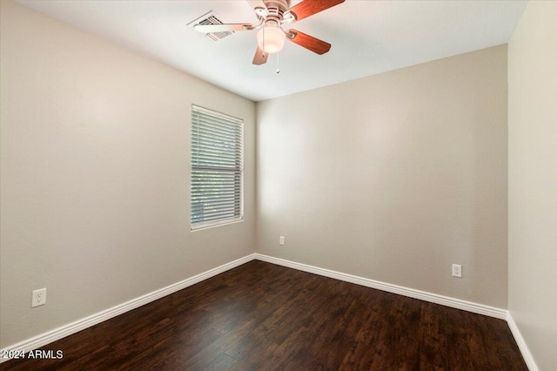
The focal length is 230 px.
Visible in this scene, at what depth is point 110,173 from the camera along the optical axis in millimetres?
2199

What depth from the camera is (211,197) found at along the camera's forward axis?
3.23 metres

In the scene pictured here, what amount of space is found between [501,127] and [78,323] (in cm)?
413

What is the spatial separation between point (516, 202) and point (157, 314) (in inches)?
130

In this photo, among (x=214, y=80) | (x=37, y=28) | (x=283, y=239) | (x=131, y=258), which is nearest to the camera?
(x=37, y=28)

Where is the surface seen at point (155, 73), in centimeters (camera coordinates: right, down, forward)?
(-134, -121, 254)

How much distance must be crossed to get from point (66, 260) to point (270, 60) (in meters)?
2.63

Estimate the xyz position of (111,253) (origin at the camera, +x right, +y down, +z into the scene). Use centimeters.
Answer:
(-157, 65, 221)

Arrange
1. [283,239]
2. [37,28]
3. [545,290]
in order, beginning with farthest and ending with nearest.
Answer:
[283,239] > [37,28] > [545,290]

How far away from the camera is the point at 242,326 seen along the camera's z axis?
81.7 inches

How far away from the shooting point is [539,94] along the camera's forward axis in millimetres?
1499

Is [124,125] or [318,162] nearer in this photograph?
[124,125]

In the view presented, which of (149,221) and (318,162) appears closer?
(149,221)

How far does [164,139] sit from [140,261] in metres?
1.33

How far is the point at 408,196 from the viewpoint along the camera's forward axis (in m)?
2.62

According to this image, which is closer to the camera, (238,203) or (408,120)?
(408,120)

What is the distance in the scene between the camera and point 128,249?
2.33 metres

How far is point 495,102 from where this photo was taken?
2.19 m

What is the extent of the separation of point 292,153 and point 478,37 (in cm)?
226

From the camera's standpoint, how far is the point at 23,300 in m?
1.74

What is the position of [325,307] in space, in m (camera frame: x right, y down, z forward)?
(0.48, 1.25, 2.39)

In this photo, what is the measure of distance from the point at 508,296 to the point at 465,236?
23.3 inches

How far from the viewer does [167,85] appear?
264cm
